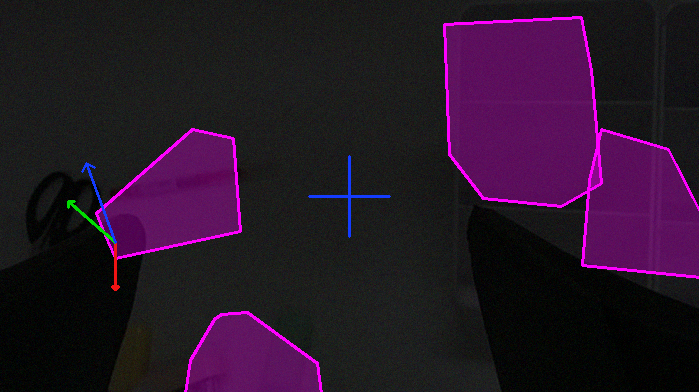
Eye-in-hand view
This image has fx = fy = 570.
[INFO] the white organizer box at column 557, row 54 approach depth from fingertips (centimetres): 16.1
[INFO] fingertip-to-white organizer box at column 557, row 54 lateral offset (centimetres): 13.5 to the right
